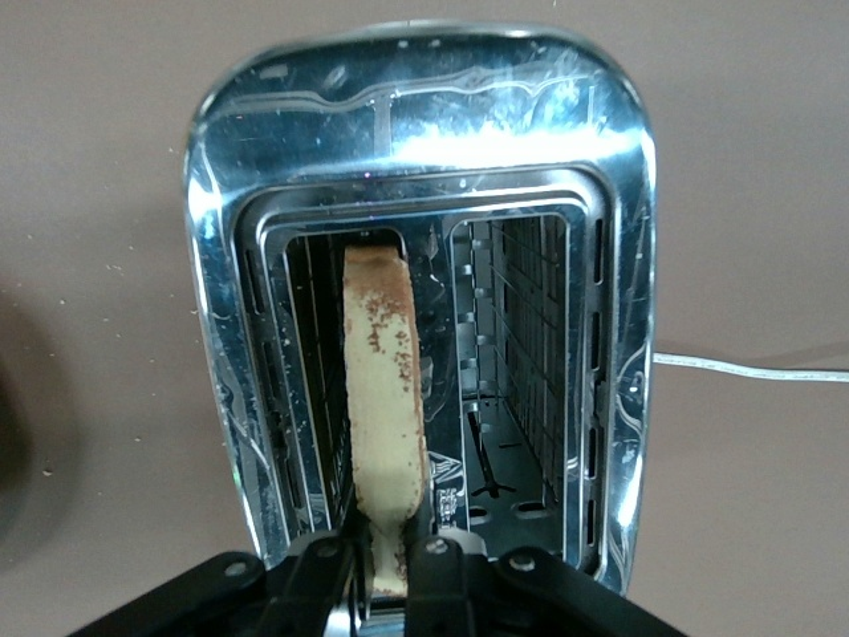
The estimated width of the toast is 2 cm.
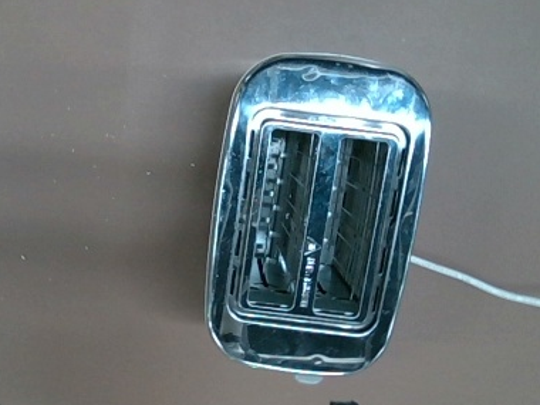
The estimated width of the toaster is 16 cm.
